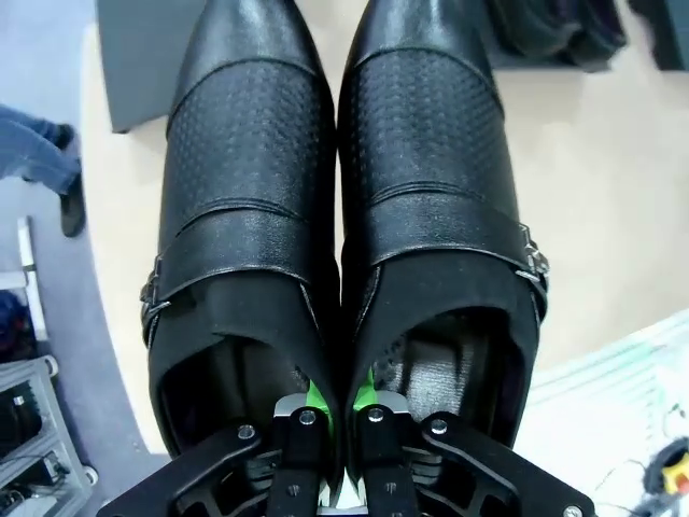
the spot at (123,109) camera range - 0.353 m.
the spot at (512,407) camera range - 0.128 m.
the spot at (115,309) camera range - 0.424 m.
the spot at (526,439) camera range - 0.597 m.
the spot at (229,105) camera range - 0.139 m.
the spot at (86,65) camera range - 0.407 m.
